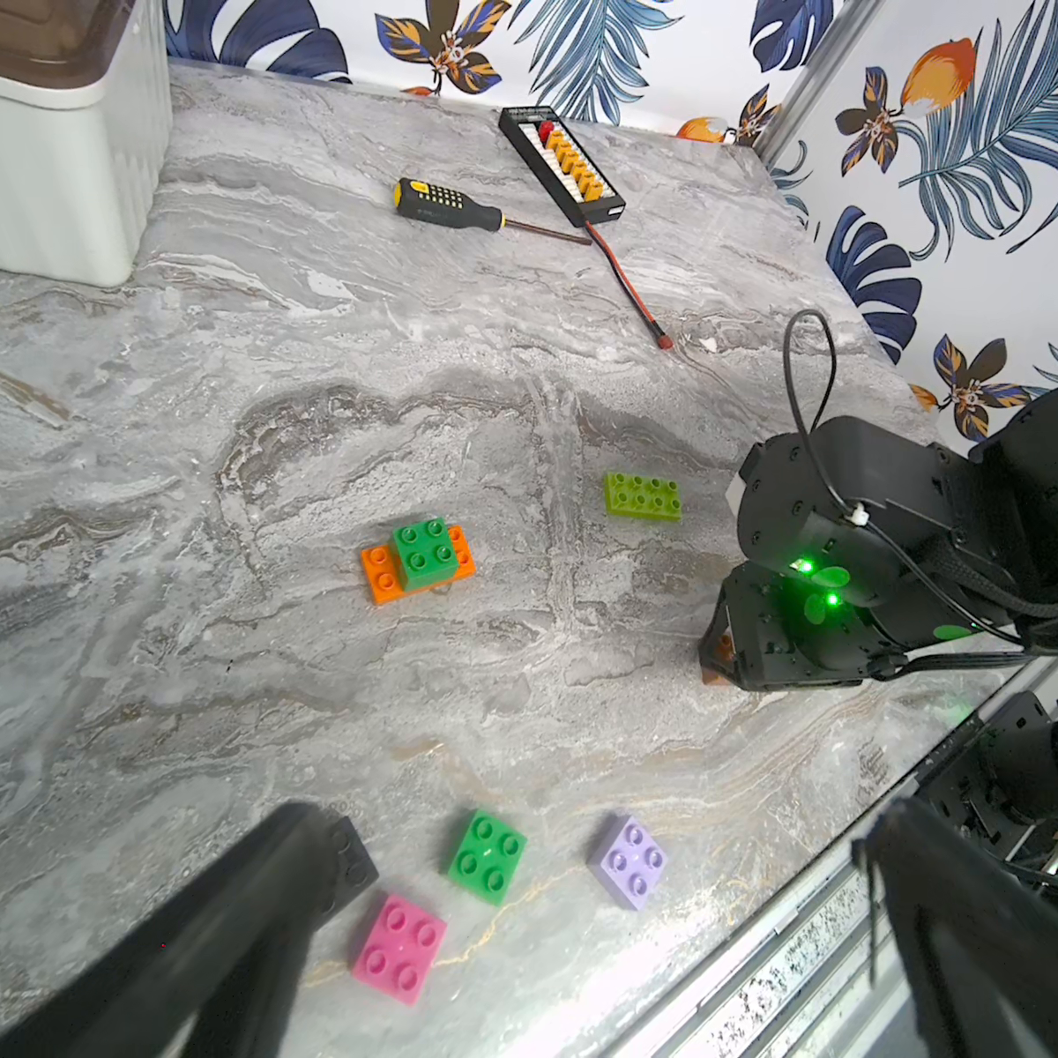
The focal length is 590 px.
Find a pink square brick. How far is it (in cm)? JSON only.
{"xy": [408, 935], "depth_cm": 27.8}
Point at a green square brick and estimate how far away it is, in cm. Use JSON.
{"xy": [490, 850], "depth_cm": 30.7}
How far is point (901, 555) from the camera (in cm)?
23.5
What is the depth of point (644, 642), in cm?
41.9
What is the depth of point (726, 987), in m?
0.343
